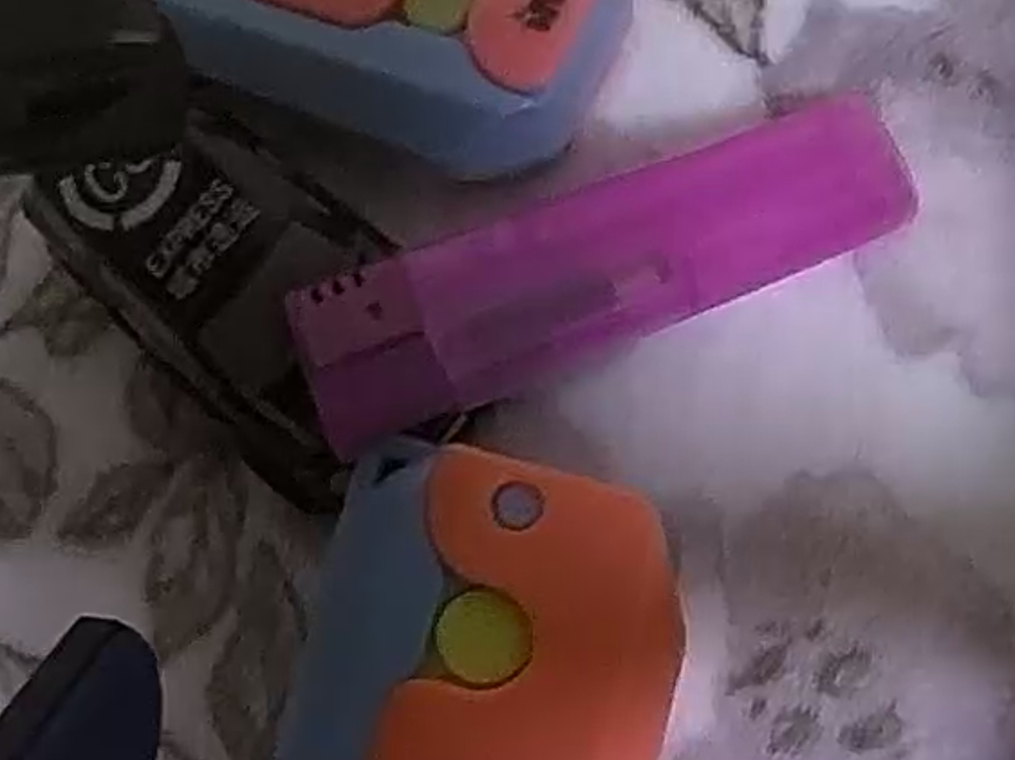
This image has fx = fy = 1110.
From this photo, how wide is the purple lighter near <611, 269> (cm)? Tell me briefly.

The estimated width of the purple lighter near <611, 269> is 2.0 centimetres.

